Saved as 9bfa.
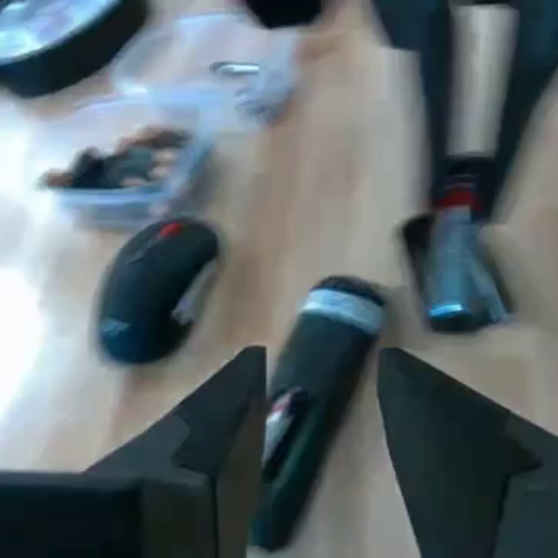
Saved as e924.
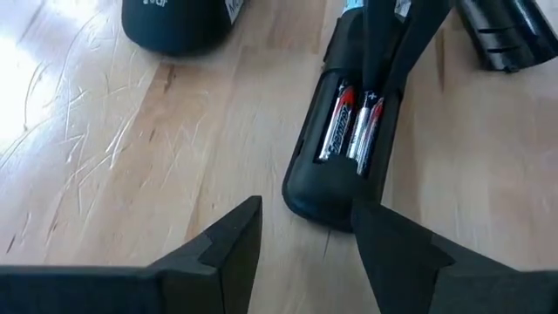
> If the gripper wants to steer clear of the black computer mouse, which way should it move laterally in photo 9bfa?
Right
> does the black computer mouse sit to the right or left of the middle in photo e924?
Left
